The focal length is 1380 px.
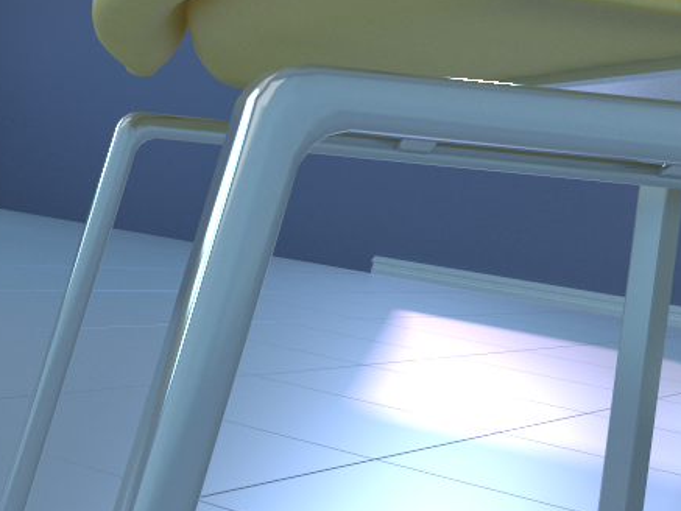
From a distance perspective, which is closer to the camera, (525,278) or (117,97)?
(525,278)

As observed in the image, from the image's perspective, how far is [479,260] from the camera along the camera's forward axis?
4.72 meters

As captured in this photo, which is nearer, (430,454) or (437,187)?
(430,454)

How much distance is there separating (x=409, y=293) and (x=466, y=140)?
13.0 feet

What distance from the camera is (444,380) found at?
2311mm

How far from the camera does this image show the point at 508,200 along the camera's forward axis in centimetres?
468

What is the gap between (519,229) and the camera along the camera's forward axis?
4657 millimetres

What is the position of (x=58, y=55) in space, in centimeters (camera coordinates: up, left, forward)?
(83, 117, 564)

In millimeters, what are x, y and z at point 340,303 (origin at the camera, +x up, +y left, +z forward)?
(-118, 2, 3516)

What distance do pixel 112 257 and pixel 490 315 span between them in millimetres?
1072

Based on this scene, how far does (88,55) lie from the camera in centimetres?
557

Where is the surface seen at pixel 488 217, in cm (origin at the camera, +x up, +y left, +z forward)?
(13, -49, 471)

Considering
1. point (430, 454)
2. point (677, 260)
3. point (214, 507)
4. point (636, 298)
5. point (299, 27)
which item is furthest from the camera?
point (677, 260)

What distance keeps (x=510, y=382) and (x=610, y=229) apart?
7.19 ft

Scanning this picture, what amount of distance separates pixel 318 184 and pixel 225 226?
4828 millimetres

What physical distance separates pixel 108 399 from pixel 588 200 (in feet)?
10.1

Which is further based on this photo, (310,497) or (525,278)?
(525,278)

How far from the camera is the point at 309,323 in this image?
9.56ft

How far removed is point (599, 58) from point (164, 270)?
3495mm

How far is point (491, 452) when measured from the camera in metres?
1.71

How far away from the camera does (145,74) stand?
0.55 meters

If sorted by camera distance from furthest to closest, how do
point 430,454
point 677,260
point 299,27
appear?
point 677,260 → point 430,454 → point 299,27

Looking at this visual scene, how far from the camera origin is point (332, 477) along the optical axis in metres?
1.43
